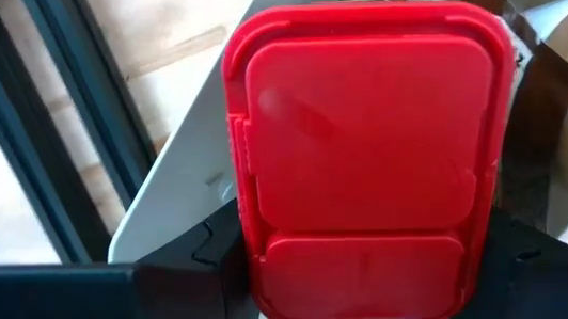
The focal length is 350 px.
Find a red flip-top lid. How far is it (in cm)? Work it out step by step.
Location: (368, 82)
Edge pixels: (235, 161), (497, 159)
Size in pixels = √((497 - 235)² + (161 - 159)²) = 262 px
Physical size ≈ 4.8 cm
Depth = focal length × physical size / size in pixels = 350 × 4.8 / 262 = 6.4 cm
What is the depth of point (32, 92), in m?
0.20
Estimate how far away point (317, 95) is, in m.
0.06
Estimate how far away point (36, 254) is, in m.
0.23
